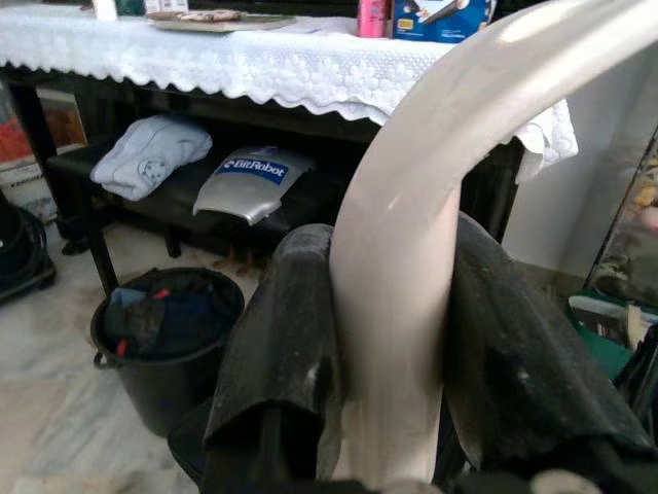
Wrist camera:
[request] Where along the depth axis is the point at (68,395), counting from the camera in inches? No need to be exact.
[reply] About 38in.
[request] At what distance from the camera does the point at (253,16) appear in inches? No need to be exact.
[reply] About 33in.
[request] Along the viewing direction, how far away is the point at (20,92) in inches? No need to be exact.
[reply] About 47in.
[request] How much distance separates the camera from the point at (258,22) in inches? No need to be exact.
[reply] About 31in.
[request] From where this photo was taken, how far away is the point at (169,27) in inches? No need to be exact.
[reply] About 30in.
[request] How much distance separates the camera from the point at (296,81) in inches? No need to be exact.
[reply] About 27in.
